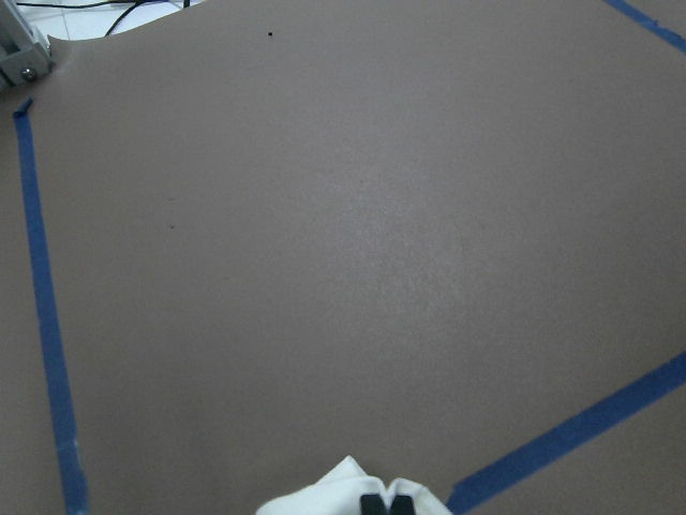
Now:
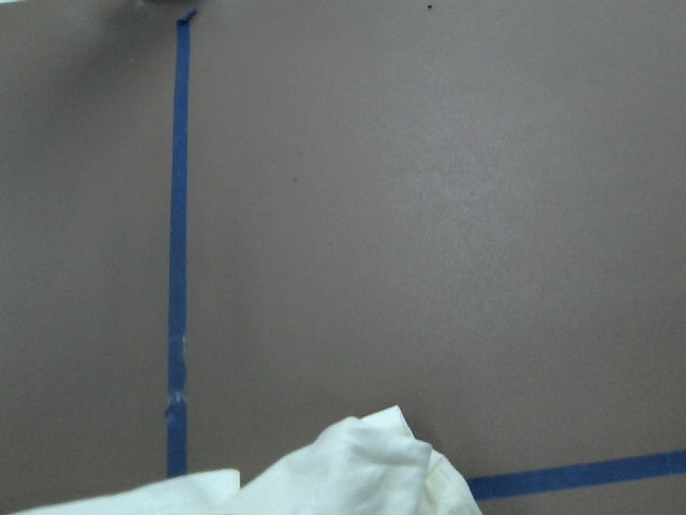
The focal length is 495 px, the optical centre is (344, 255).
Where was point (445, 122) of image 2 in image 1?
[314, 126]
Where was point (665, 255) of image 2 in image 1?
[570, 178]
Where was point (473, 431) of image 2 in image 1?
[442, 423]
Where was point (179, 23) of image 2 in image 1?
[16, 115]
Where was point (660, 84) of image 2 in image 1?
[505, 35]
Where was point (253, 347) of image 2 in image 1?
[163, 420]
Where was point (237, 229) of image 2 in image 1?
[117, 296]
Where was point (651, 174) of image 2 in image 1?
[527, 111]
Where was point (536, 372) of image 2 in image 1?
[487, 334]
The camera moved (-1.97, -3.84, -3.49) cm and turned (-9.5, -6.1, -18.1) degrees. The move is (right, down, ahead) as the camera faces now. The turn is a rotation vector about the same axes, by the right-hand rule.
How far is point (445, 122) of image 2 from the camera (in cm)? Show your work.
Same point in image 1: (314, 126)
Lens distortion: small
Corrected for the turn = (314, 126) rotated by (9.5, 6.1, 18.1) degrees = (423, 39)
Shift in y = 39 - 122 = -83 px
Pixels from centre = 39 - 255 = -216 px
Depth = (focal length * move down - pixels from centre * move ahead) / shift = (495 * (-3.84) - (-216) * (-3.49)) / (-83) = (-1900.8 - 753.84) / (-83) = -2654.64 / (-83) = 32.0 cm
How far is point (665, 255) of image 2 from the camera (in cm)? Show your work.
Same point in image 1: (570, 178)
Lens distortion: small
Corrected for the turn = (570, 178) rotated by (9.5, 6.1, 18.1) degrees = (672, 176)
Shift in y = 176 - 255 = -79 px
Pixels from centre = 176 - 255 = -79 px
Depth = (focal length * move down - pixels from centre * move ahead) / shift = (495 * (-3.84) - (-79) * (-3.49)) / (-79) = (-1900.8 - 275.71) / (-79) = -2176.51 / (-79) = 27.6 cm
